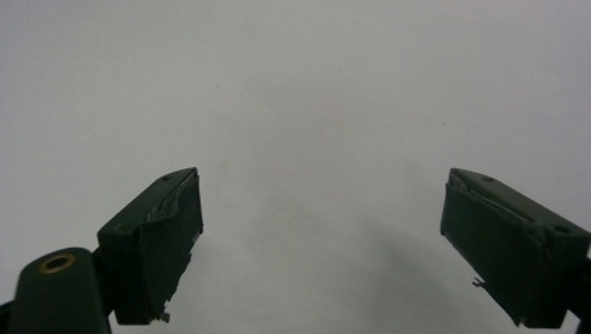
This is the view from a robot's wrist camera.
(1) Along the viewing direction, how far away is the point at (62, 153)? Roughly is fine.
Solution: It's roughly 141 millimeters from the lens.
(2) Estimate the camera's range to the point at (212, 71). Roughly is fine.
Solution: 165 millimeters from the camera.
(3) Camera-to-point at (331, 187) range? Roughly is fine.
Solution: It's 134 millimeters away.
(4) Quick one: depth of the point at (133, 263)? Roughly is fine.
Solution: It's 64 millimeters away.
